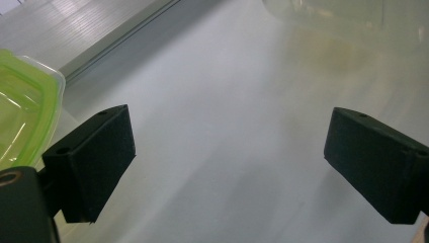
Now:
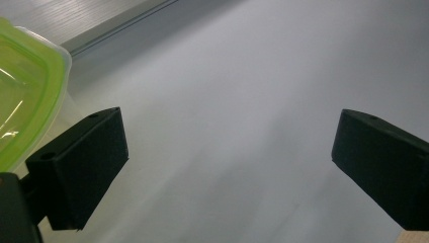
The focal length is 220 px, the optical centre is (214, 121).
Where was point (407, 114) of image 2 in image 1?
[422, 95]
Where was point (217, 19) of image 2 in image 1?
[211, 19]
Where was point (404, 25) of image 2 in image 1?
out of view
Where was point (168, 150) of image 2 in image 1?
[170, 156]
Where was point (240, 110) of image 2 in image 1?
[239, 110]
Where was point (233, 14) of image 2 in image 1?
[227, 11]
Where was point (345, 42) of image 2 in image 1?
[348, 23]
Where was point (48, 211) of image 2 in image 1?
on the gripper
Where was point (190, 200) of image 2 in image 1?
[193, 205]
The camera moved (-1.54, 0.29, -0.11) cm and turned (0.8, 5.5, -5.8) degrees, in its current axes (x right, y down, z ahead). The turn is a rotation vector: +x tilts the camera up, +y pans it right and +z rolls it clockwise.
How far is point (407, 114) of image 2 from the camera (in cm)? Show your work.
In image 1: (422, 95)
Lens distortion: small
Without the rotation = (422, 95) rotated by (-0.8, -5.5, 5.8) degrees = (386, 118)
Parallax in x = 386 − 407 = -21 px
Pixels from centre = 386 − 214 = 172 px
Depth = (focal length × move right − pixels from centre × move ahead) ÷ parallax = (220 × (-1.54) − 172 × (-0.11)) ÷ (-21) = (-338.8 − (-18.92)) ÷ (-21) = -319.88 ÷ (-21) = 15.2 cm
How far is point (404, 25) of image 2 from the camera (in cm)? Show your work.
In image 1: out of view, so can't triangulate
Estimated depth ≈ 20.1 cm
